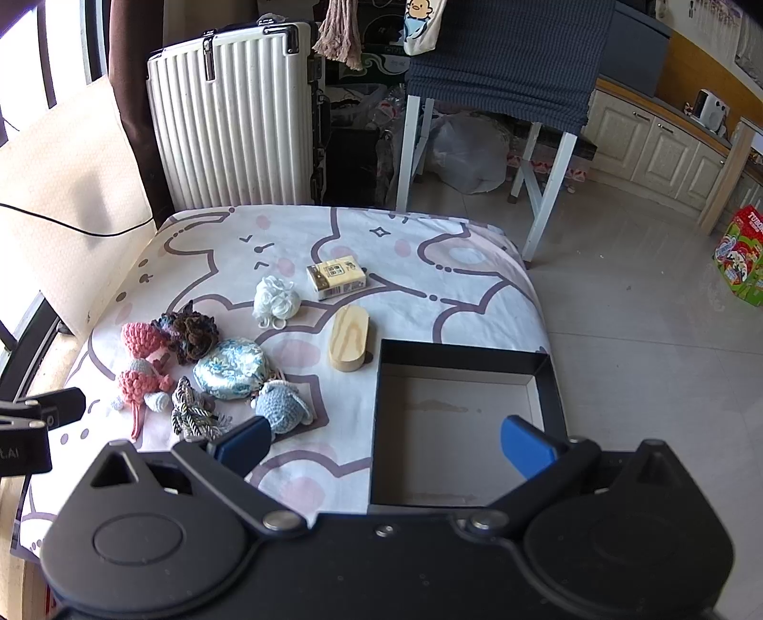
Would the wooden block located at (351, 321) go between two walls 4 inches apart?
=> Yes
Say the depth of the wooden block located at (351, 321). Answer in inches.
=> 18.0 inches
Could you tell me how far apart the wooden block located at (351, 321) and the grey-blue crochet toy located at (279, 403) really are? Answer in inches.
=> 6.1 inches
